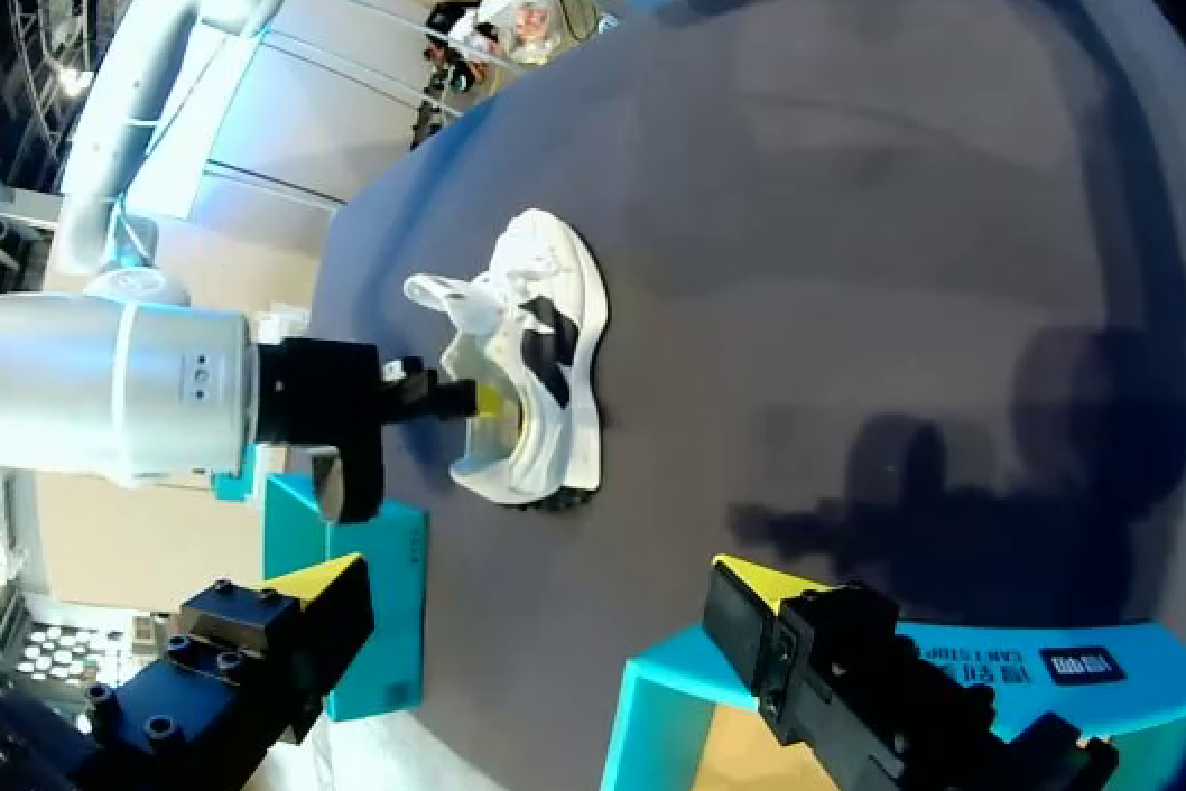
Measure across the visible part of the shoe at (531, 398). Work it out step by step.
Physical size: about 24.6 cm
Endpoints: (494, 249), (559, 506)
Apparent size = sqrt((559 - 494)^2 + (506 - 249)^2) = 265 px
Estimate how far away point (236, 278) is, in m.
1.91
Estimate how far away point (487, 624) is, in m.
0.49
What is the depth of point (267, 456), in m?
1.62
